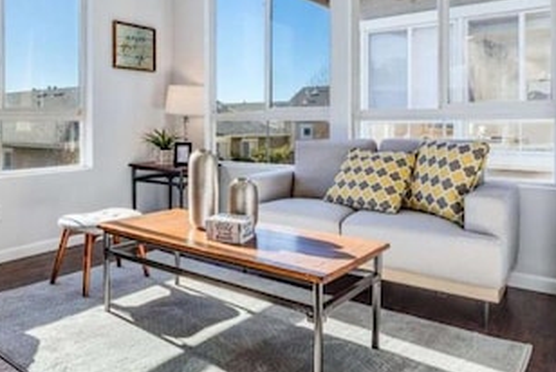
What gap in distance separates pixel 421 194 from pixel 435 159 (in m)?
0.22

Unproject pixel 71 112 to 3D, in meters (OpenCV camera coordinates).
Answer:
(-1.73, -0.61, 4.01)

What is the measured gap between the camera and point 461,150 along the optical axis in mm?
3327

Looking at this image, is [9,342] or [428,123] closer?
[9,342]

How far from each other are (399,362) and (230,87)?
120 inches

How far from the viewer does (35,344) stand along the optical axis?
87.6 inches

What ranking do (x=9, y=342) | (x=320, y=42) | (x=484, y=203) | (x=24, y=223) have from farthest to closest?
(x=320, y=42)
(x=24, y=223)
(x=484, y=203)
(x=9, y=342)

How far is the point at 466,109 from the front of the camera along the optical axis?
375 cm

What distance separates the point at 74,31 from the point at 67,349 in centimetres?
279

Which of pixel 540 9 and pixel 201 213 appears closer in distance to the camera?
pixel 201 213

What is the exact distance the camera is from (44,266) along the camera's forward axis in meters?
3.36

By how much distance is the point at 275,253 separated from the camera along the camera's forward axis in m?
2.20

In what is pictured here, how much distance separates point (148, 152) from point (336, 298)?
3.00 metres

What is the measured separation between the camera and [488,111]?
3.70m

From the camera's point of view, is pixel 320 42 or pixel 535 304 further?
pixel 320 42

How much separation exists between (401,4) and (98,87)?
2444mm

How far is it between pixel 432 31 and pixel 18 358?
11.0 ft

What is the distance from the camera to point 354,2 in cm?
400

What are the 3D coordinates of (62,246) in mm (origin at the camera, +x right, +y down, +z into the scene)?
(-1306, 371, 2952)

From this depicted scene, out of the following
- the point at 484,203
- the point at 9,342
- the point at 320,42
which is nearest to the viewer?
the point at 9,342

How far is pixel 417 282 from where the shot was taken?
3089 mm

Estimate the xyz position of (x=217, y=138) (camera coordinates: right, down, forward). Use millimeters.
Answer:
(-600, -465, 4897)

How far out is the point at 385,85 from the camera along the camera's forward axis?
406 cm
